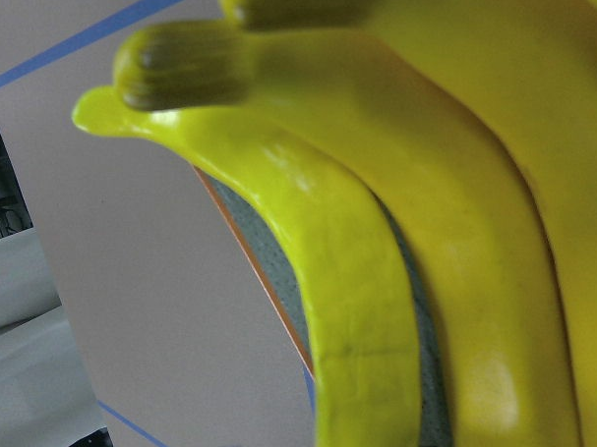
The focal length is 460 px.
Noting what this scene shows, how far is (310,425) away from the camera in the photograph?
305mm

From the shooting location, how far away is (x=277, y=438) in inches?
13.22

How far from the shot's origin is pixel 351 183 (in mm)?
122

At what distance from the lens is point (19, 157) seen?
48.7cm

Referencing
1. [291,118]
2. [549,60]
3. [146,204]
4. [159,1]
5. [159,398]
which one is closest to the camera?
[549,60]

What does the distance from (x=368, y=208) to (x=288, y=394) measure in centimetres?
22.2

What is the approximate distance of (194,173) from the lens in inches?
11.52

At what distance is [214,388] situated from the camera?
1.225 ft

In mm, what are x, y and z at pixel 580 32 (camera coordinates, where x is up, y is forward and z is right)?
(34, 80, 50)

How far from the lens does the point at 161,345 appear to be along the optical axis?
41.1cm

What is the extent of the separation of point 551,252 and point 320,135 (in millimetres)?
63

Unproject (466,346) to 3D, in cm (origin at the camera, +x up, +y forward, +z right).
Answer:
(-3.4, 12.7, 4.7)

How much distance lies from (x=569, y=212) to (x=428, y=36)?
0.05 m

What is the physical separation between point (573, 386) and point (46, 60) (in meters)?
0.41

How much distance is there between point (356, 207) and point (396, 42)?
49 millimetres

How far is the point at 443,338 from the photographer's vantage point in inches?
5.28

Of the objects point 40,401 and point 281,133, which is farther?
point 40,401

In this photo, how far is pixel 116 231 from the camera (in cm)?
39.4

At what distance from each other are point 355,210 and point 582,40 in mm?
62

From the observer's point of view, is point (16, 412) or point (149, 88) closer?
point (149, 88)

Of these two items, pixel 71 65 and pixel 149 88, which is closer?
pixel 149 88

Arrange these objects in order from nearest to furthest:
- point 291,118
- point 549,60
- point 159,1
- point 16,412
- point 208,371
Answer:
point 549,60 < point 291,118 < point 159,1 < point 208,371 < point 16,412

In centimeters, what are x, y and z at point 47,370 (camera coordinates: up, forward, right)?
(-34.8, 107.2, -59.1)
